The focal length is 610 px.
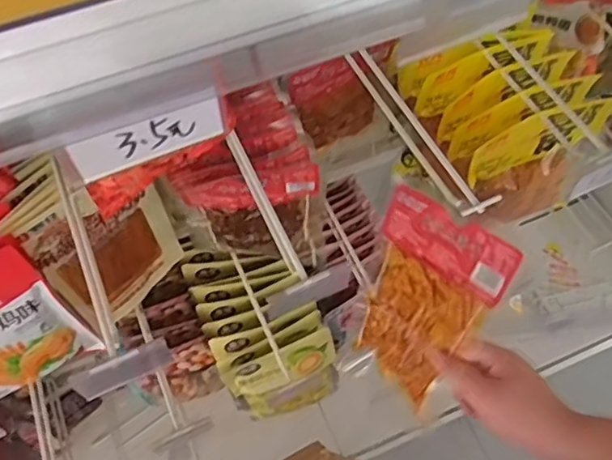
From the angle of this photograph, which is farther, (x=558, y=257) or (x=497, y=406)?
(x=558, y=257)

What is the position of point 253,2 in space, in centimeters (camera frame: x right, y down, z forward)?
(-2.3, -9.9, 26.6)

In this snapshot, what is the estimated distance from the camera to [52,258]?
674mm

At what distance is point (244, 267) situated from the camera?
3.020 feet

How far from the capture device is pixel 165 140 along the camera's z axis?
0.968ft

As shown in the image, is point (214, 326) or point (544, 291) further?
point (544, 291)

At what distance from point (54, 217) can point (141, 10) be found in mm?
429

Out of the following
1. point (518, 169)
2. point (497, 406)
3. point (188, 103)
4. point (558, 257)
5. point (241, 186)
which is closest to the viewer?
point (188, 103)

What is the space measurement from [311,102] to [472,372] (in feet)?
1.25

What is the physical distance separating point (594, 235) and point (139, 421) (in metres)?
1.23

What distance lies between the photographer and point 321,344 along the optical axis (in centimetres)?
91.6

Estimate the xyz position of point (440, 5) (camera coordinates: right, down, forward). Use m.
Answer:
(0.061, -0.101, 0.277)

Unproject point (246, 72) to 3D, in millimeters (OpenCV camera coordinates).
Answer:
(-27, -72, 281)

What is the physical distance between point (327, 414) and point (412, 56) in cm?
126.8

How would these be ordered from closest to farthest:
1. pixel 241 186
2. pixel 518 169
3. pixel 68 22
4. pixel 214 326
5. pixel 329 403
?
pixel 68 22, pixel 241 186, pixel 518 169, pixel 214 326, pixel 329 403

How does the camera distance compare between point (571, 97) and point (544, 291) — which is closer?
point (571, 97)

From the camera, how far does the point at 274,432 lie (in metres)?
1.44

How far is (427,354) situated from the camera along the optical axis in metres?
0.59

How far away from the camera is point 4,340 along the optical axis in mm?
683

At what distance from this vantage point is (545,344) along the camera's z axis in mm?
1597

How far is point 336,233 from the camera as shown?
3.100 feet

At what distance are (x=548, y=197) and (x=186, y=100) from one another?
68.4cm

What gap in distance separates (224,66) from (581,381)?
72.77 inches
